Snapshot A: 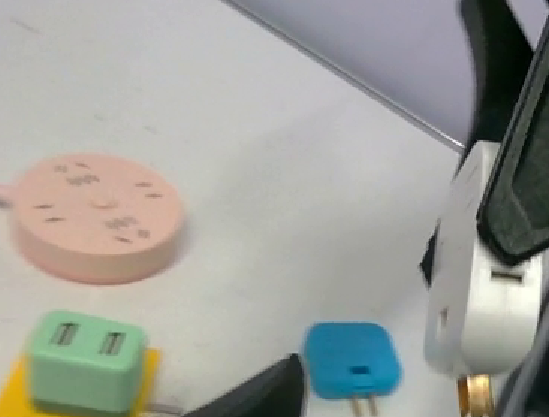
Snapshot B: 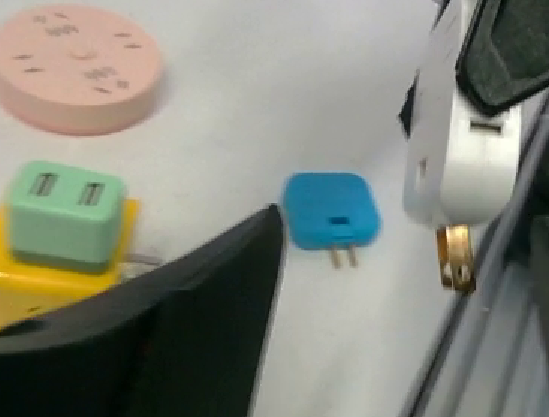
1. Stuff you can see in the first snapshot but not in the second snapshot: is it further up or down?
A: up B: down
A
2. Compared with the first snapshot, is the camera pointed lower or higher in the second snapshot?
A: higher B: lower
B
